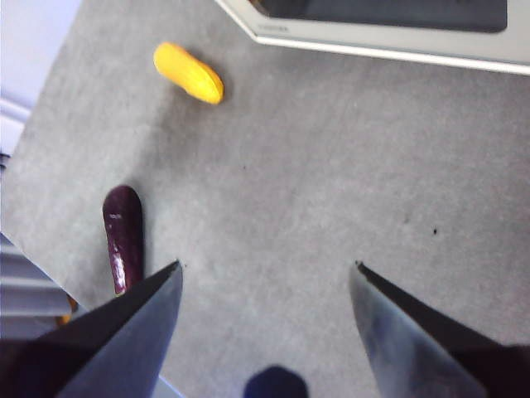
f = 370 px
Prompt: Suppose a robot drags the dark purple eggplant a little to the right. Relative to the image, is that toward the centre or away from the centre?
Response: toward the centre

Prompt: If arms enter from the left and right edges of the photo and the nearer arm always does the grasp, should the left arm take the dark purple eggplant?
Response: yes

